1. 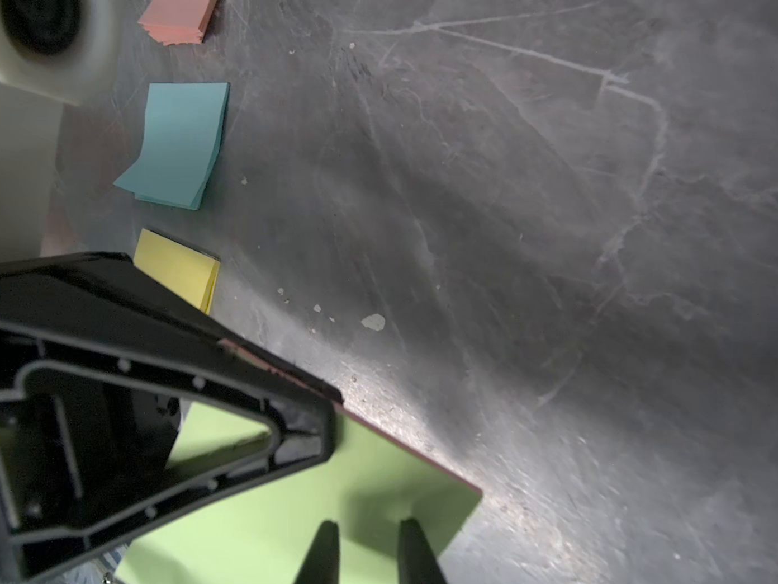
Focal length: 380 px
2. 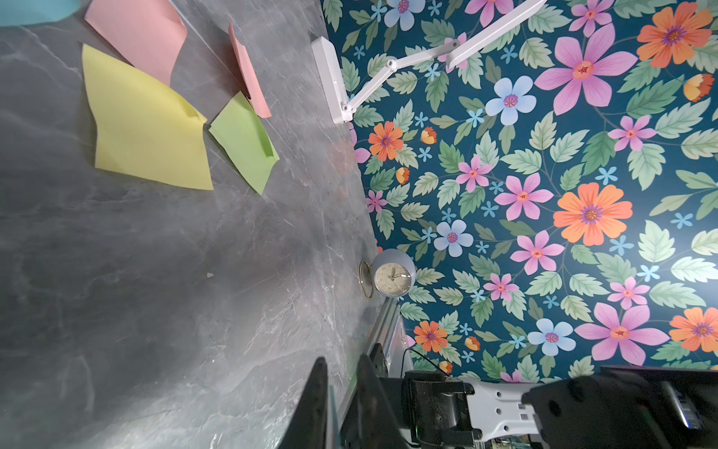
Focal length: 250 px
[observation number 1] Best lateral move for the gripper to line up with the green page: left.
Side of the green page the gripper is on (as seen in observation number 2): right
